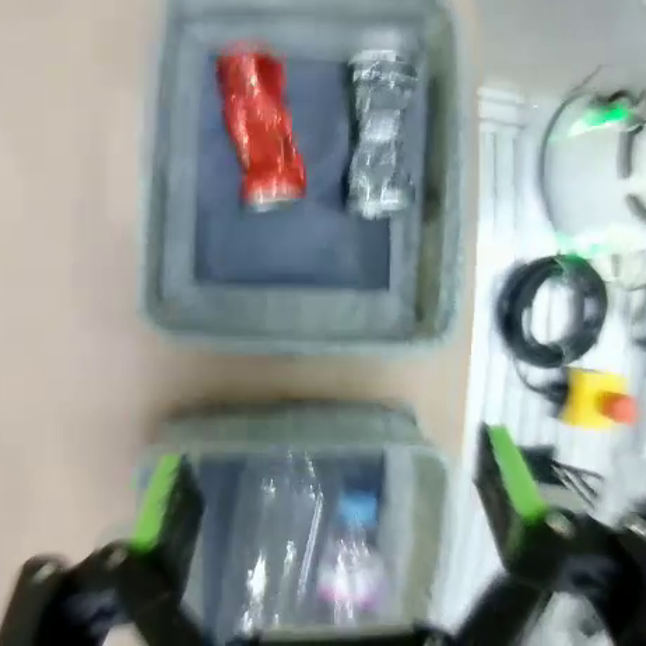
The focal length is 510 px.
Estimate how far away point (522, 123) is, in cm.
57.8
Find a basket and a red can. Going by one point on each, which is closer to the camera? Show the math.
Basket: pixel (301, 318), depth ≈ 40.0 cm
Red can: pixel (259, 126), depth ≈ 34.9 cm
Depths: 34.9 < 40.0
Answer: red can
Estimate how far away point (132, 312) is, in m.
0.393
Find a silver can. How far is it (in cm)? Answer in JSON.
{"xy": [379, 134], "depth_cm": 36.5}
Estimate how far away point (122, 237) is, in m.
0.386
